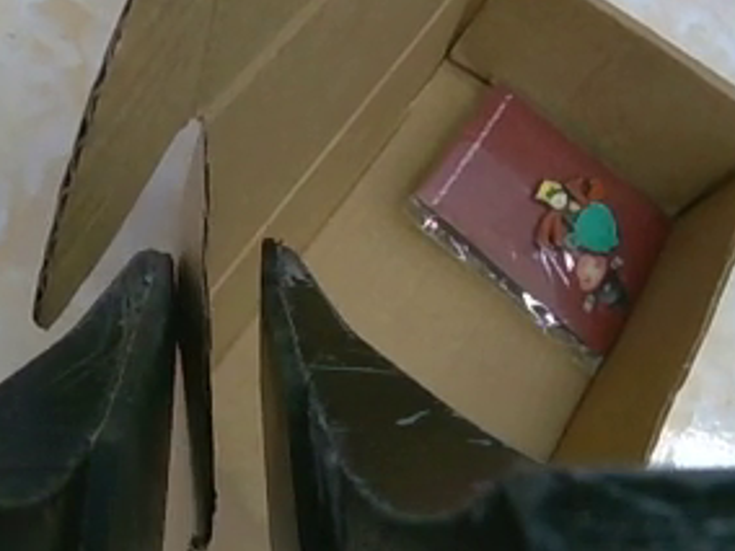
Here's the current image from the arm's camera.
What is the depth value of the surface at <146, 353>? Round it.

10 centimeters from the camera.

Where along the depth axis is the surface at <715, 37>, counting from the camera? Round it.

Its depth is about 37 centimeters.

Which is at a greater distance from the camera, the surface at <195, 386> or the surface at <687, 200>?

It would be the surface at <687, 200>.

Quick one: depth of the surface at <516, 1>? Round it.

Approximately 30 centimeters.

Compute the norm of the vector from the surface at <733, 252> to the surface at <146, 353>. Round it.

Roughly 21 centimeters in a straight line.

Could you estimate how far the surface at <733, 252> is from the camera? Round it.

It's roughly 28 centimeters from the lens.

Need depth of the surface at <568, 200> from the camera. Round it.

32 centimeters, roughly.

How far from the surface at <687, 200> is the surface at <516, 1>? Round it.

Just about 8 centimeters.

